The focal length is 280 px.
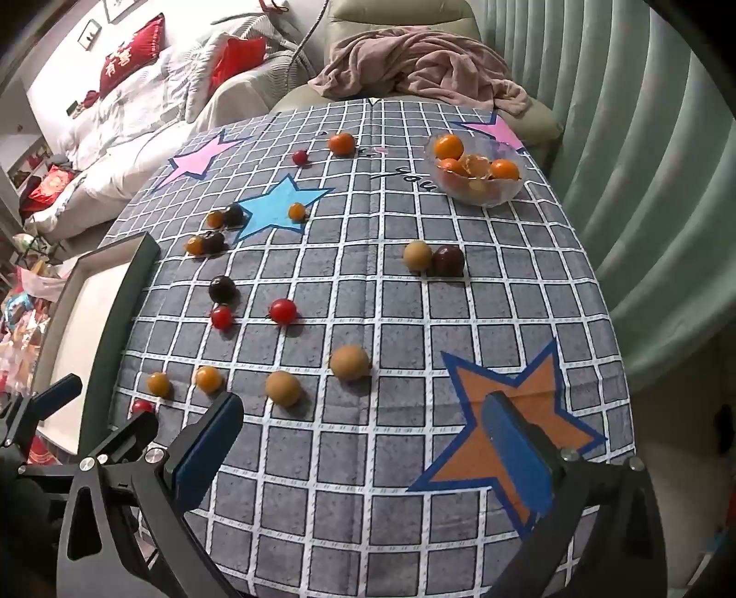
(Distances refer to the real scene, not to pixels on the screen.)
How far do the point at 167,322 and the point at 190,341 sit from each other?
4.5cm

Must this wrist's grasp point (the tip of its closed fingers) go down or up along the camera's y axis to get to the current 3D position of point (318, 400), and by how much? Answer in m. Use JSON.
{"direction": "down", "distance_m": 0.025}

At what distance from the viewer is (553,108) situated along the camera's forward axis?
61.7cm

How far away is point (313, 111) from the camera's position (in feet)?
1.591

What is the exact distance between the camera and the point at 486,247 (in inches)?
10.02

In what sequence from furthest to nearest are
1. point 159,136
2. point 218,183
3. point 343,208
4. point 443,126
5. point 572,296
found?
point 159,136
point 443,126
point 218,183
point 343,208
point 572,296

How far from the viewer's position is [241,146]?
17.20 inches

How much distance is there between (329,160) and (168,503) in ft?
1.344

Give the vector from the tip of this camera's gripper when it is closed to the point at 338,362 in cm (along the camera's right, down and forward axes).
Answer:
(-1.7, -0.4, 6.2)

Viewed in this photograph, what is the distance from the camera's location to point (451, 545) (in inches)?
5.22

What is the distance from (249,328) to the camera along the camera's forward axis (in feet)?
0.758

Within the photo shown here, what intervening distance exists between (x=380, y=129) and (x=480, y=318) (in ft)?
1.224

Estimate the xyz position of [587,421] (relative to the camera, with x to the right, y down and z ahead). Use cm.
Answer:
(17.9, 8.5, 15.9)

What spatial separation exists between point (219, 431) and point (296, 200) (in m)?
0.292

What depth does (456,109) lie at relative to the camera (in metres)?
0.448

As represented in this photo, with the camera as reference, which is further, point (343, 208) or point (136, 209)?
point (136, 209)

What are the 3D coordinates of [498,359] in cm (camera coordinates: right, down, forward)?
(10.6, 3.5, 19.8)

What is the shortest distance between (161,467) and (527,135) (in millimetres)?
1002

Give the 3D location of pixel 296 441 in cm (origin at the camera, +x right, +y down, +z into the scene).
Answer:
(-4.6, 8.9, 18.1)

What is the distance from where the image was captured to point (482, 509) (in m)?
0.143

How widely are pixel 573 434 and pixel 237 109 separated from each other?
115.2 cm

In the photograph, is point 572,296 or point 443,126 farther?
point 443,126

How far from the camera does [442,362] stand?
202 millimetres

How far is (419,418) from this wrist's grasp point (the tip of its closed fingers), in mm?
75

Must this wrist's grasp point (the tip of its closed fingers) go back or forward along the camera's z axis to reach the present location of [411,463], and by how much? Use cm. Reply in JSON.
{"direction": "forward", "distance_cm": 3.8}

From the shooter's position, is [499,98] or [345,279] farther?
[499,98]

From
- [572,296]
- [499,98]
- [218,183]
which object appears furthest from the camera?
[499,98]
